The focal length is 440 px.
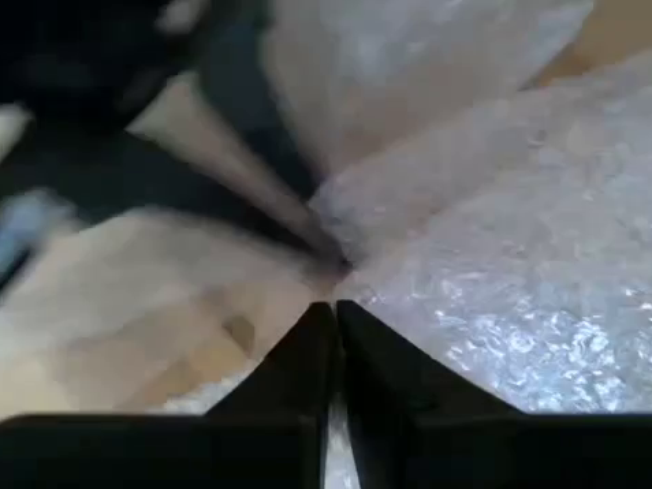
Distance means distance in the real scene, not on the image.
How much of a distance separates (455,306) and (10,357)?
16.2cm

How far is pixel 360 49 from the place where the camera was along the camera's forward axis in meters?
0.174

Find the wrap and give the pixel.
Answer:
(408, 282)

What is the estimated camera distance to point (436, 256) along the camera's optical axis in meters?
0.141

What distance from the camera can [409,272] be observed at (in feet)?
0.458

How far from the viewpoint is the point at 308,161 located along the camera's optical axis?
124 mm

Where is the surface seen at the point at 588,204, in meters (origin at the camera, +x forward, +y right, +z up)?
(0.144, 0.082, 0.013)

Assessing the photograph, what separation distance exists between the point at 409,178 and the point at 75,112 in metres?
0.099

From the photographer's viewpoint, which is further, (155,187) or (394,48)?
(394,48)

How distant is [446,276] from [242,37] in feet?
0.292

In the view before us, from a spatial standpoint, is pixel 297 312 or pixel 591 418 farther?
pixel 297 312

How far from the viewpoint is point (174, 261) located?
0.160m

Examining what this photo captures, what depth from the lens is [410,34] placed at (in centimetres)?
17.3

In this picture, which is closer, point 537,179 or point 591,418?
point 591,418

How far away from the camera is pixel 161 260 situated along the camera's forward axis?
6.34 inches

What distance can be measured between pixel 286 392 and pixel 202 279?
104 millimetres

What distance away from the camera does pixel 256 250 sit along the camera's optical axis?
15.7cm

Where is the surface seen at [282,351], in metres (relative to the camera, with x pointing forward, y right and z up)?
(0.075, -0.008, -0.018)
